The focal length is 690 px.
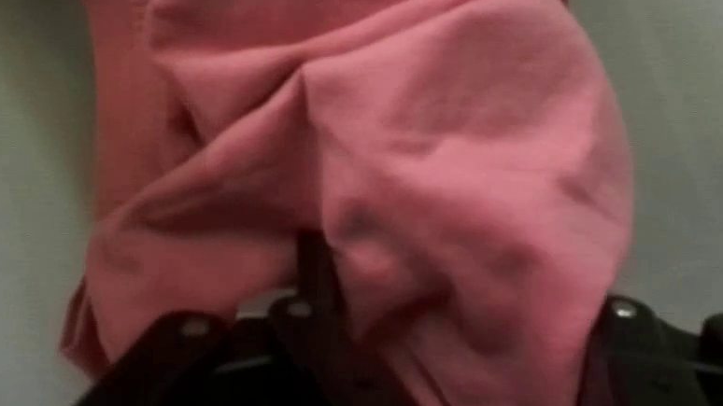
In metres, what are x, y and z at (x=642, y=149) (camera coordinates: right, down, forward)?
(0.076, -0.015, 0.194)

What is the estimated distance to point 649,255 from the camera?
7.99 inches

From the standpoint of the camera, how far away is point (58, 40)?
176 mm

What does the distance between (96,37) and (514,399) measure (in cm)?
12.6

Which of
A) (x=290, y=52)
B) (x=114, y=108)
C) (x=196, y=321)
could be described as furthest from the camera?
(x=114, y=108)

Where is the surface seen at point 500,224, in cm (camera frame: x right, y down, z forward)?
(2.5, 0.4, 13.0)

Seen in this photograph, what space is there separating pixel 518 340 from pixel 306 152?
0.056m

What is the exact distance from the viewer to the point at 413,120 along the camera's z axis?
136mm

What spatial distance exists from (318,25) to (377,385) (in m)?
0.079

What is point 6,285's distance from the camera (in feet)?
0.481

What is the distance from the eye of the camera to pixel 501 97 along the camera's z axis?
13.7 centimetres

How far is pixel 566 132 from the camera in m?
0.136

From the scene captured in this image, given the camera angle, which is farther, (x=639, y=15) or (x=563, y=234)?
(x=639, y=15)

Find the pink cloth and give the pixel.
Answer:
(443,74)

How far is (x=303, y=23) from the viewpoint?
14.4cm

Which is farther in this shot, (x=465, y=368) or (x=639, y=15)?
(x=639, y=15)

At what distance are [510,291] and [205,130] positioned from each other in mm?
71

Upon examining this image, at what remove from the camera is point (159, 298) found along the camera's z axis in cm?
14.4
